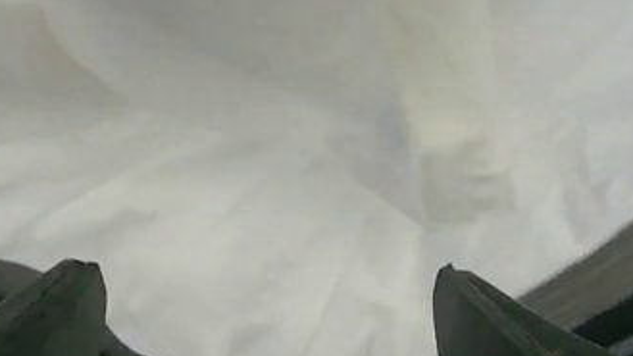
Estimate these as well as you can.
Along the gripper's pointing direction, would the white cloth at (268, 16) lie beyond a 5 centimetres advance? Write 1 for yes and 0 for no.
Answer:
1
